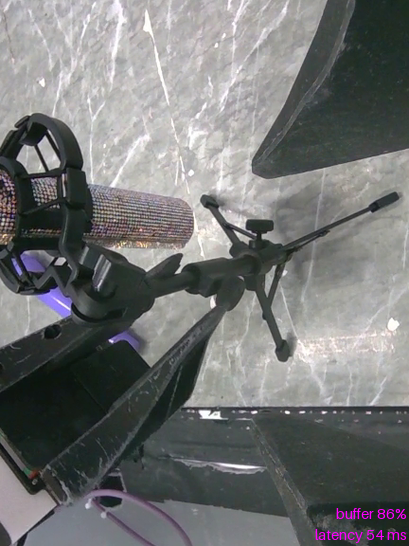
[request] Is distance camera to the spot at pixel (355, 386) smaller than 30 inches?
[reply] Yes
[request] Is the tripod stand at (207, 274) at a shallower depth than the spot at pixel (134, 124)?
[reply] Yes
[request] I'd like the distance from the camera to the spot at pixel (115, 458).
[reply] 8 inches
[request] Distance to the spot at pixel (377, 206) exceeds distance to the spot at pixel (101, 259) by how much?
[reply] 6 inches
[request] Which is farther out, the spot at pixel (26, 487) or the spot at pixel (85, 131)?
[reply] The spot at pixel (85, 131)
